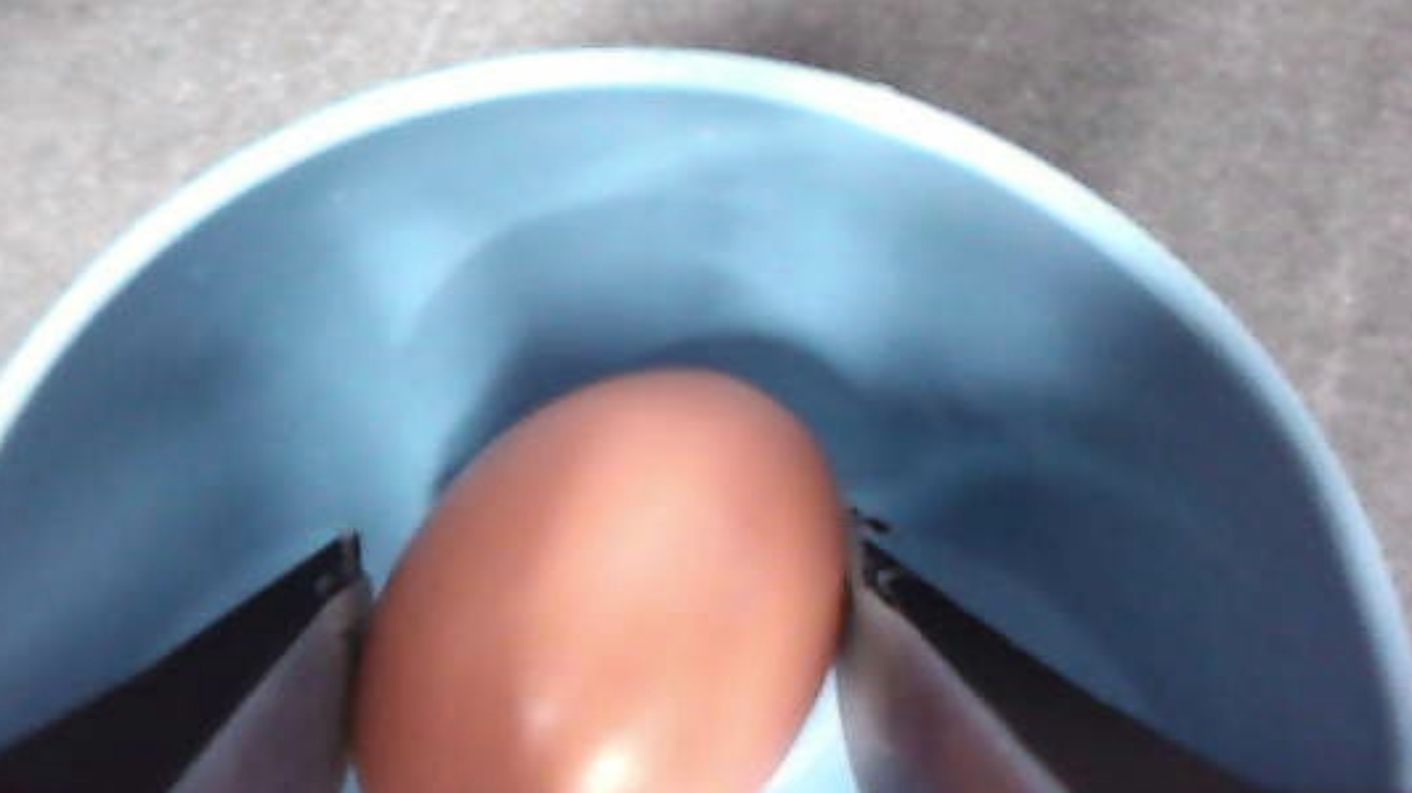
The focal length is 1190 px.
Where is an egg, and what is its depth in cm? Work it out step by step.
Location: (601, 640)
Edges: (422, 529), (776, 764)
Size in pixels = sqrt((776 - 422)**2 + (764 - 529)**2) = 425 px
Actual size ~ 4.1 cm
Depth = focal length * actual size / size in pixels = 1190 * 4.1 / 425 = 11.5 cm
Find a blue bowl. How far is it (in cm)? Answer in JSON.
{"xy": [465, 242], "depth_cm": 11.5}
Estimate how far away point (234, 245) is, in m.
0.099
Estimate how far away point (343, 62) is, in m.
0.150
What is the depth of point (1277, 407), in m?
0.088
